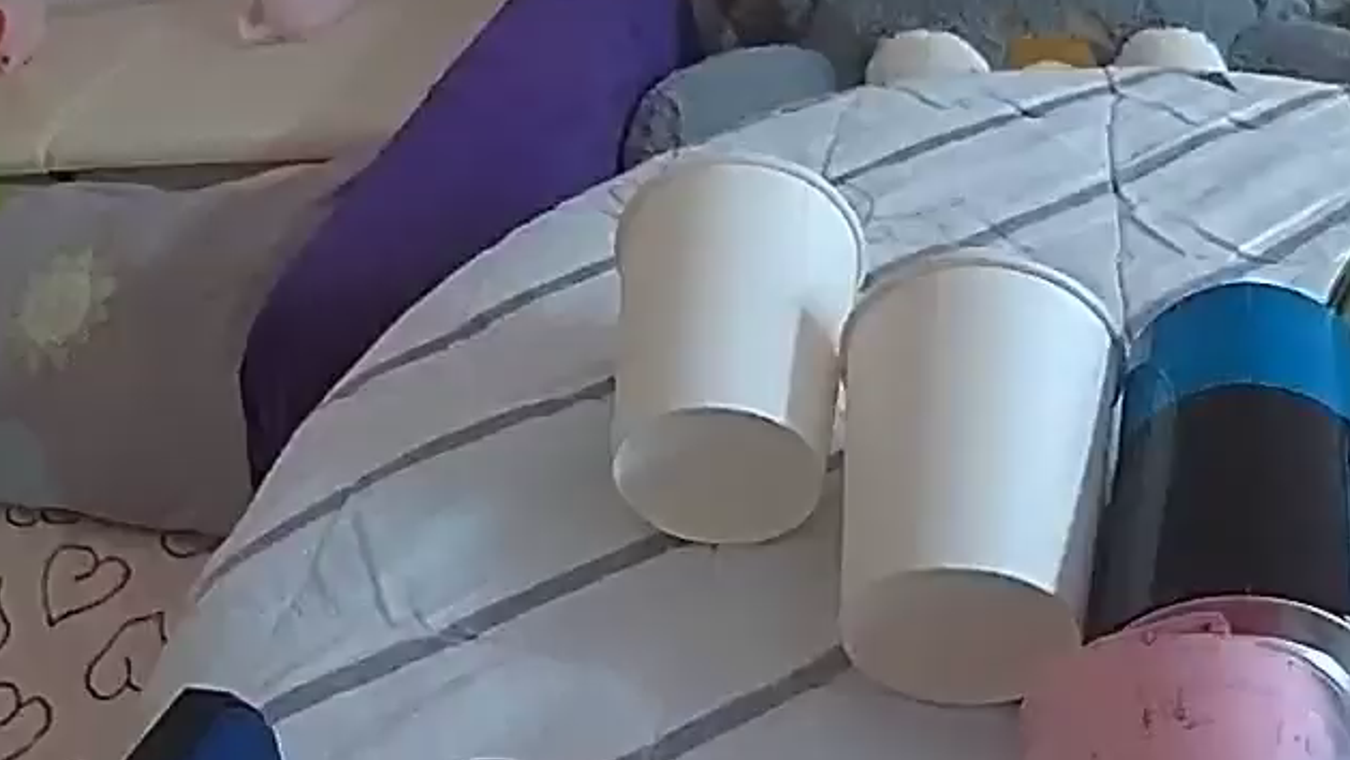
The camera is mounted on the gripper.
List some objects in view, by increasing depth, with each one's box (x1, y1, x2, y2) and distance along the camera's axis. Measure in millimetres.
white paper cup: [841, 249, 1120, 706]; 293 mm
white paper cup: [612, 155, 863, 545]; 334 mm

